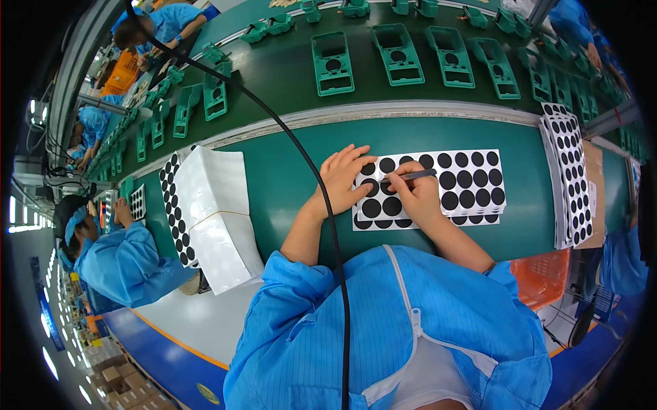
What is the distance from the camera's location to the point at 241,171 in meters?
0.440

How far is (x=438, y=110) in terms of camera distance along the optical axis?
35.9 cm

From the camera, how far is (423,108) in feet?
1.203

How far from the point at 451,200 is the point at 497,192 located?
0.110 meters

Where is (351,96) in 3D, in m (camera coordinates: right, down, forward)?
(0.041, -0.270, 0.435)

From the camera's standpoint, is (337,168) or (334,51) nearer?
(337,168)

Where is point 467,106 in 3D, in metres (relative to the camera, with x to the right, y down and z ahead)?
(0.287, -0.229, 0.343)

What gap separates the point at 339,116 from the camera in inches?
15.78

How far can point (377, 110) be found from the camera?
0.387 metres

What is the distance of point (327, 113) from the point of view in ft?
1.342

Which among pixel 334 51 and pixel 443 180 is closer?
pixel 443 180

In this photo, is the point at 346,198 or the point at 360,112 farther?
the point at 360,112

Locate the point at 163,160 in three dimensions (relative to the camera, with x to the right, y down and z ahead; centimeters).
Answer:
(-57.2, -17.6, 52.6)

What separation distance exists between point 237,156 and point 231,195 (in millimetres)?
100

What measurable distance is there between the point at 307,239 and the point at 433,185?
0.697 feet

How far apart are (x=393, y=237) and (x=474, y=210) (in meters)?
0.170

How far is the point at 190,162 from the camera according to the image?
14.84 inches

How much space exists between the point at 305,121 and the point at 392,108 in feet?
0.606

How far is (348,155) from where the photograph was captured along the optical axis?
0.373 m

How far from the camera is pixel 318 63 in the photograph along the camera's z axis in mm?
388

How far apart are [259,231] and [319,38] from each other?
1.623 ft
